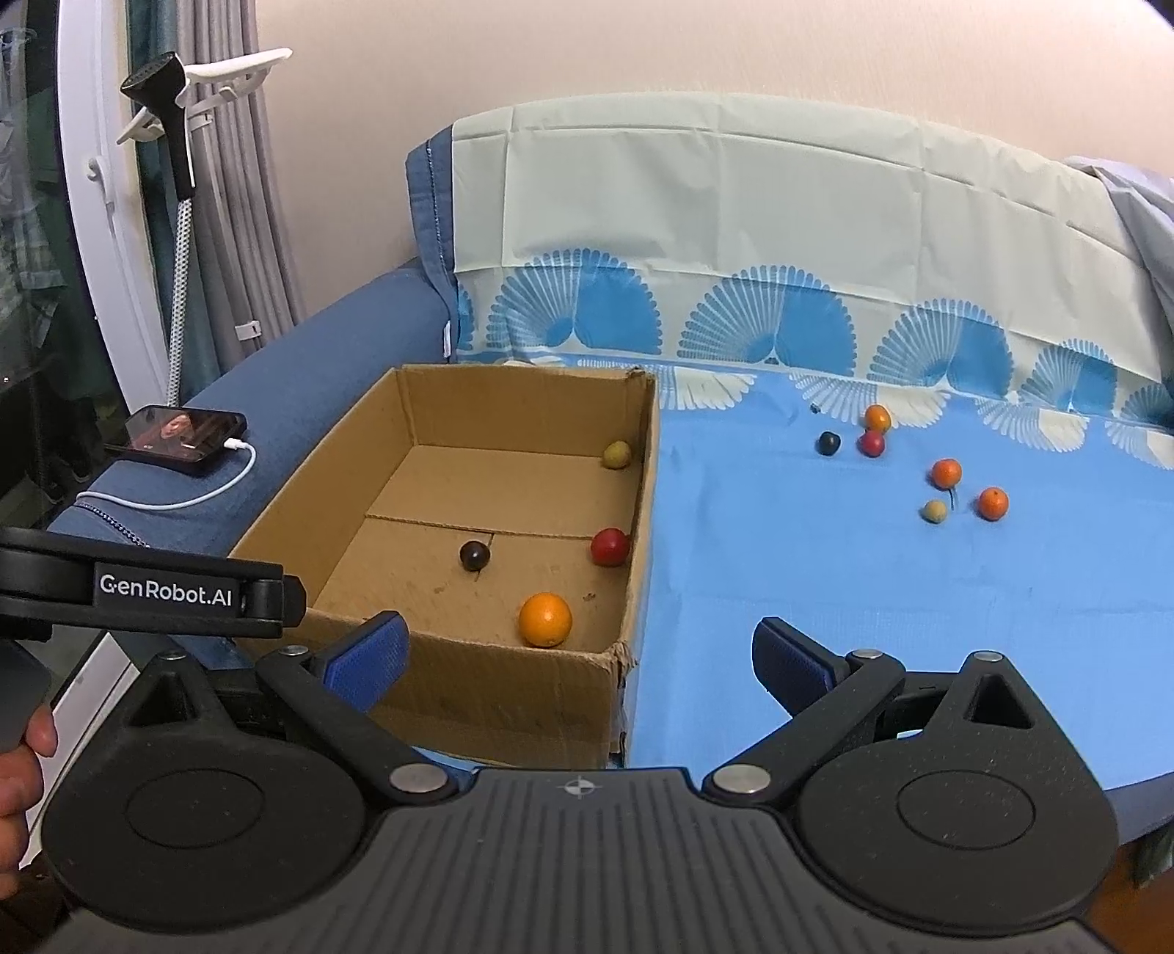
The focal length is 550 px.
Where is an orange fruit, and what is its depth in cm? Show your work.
Position in the image: (544, 617)
Edges: (518, 620), (571, 620)
Apparent span = 571 − 518 = 53 px
True span ≈ 3.8 cm
Depth = focal length × true span / apparent span = 550 × 3.8 / 53 = 39.4 cm
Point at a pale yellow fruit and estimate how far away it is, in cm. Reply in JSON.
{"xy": [617, 455], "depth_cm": 56.0}
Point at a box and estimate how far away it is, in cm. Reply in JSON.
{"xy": [446, 455], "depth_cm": 59.6}
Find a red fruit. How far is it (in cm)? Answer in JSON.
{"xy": [609, 544], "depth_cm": 45.0}
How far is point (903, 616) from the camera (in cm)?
41.7
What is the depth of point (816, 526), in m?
0.519
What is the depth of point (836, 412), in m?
0.685
